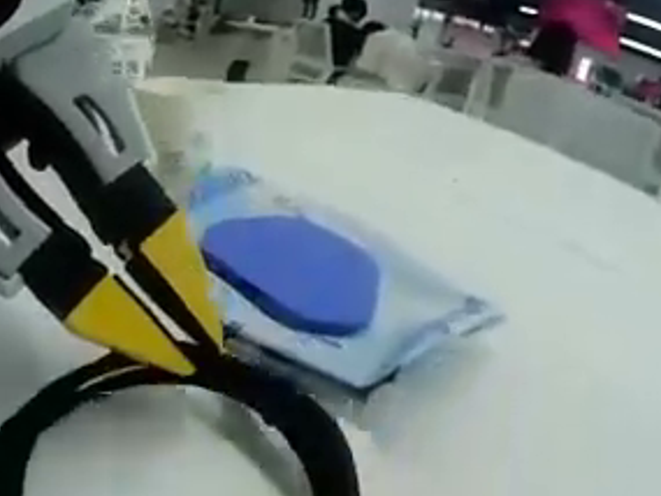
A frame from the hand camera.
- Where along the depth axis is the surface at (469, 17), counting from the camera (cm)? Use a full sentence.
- From the viewpoint of this photo, the surface at (469, 17) is 347.1 cm away.
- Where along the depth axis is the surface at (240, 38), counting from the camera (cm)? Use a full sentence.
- From the viewpoint of this photo, the surface at (240, 38) is 479.5 cm away.
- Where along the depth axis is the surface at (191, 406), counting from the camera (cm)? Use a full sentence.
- From the viewpoint of this photo, the surface at (191, 406) is 17.8 cm away.
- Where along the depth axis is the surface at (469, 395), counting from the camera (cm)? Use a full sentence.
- From the viewpoint of this photo, the surface at (469, 395) is 21.5 cm away.
